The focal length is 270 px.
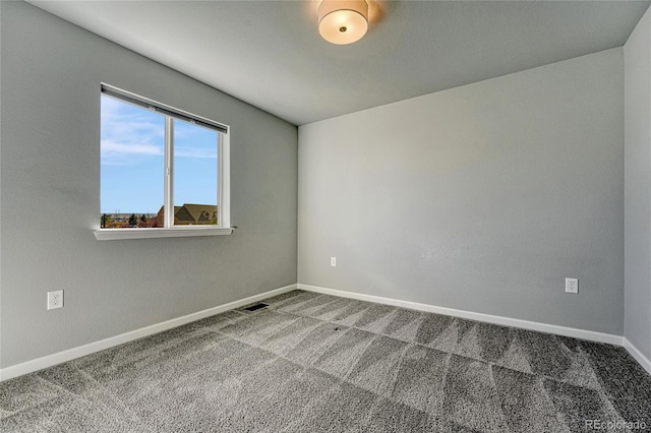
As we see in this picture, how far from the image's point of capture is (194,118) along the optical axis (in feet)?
8.96

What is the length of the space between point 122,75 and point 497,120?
3298 mm

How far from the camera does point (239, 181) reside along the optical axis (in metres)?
3.14

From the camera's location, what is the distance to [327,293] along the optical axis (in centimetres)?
369

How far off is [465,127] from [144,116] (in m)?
3.01

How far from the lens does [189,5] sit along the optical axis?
174cm

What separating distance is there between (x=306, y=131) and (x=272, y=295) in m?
2.31

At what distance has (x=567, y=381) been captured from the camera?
1671 mm

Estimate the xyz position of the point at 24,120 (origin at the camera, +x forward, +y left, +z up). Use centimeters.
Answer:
(174, 191, 61)

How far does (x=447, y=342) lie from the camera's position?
223 centimetres

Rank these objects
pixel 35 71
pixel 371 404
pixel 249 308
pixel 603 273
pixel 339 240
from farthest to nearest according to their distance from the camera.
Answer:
pixel 339 240
pixel 249 308
pixel 603 273
pixel 35 71
pixel 371 404

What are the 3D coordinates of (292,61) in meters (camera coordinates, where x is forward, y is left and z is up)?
(2.36, 0.28, 1.33)

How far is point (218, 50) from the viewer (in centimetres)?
220

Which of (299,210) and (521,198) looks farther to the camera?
(299,210)

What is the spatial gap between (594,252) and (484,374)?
1.47m

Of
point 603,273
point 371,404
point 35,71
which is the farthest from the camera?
point 603,273

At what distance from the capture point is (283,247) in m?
3.78

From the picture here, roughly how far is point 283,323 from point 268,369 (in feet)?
2.61

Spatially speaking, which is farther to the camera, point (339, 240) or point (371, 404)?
point (339, 240)

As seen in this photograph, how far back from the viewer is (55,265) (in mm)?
1859

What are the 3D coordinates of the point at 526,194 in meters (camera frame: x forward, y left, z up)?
(2.50, -1.83, 0.20)

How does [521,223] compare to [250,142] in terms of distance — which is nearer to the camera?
[521,223]

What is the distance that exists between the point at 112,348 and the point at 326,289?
7.55 ft
